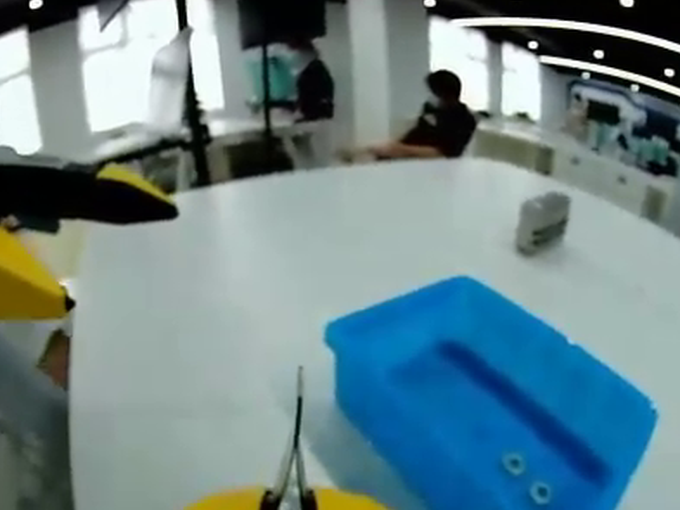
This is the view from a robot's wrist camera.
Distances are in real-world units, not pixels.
Please compute the straight-line distance between the spot at pixel (x=566, y=189) and the spot at pixel (x=390, y=54). -> 3163mm
What is the distance between the camera and the spot at pixel (x=224, y=208)? -> 577mm
Out of the spot at pixel (x=423, y=52) and the spot at pixel (x=514, y=293), which is closer in? -> the spot at pixel (x=514, y=293)
Please tell me the depth of the spot at pixel (x=544, y=308) as seen from the camera. -> 317mm
Distance of the spot at pixel (x=544, y=308) relative to the spot at pixel (x=224, y=208)? -> 483mm
Quick one: the spot at pixel (x=566, y=189) nearer the lens than the spot at pixel (x=352, y=248)? Answer yes or no. -> no
What distance is the spot at pixel (x=390, y=54) from the camera at? -> 3384mm
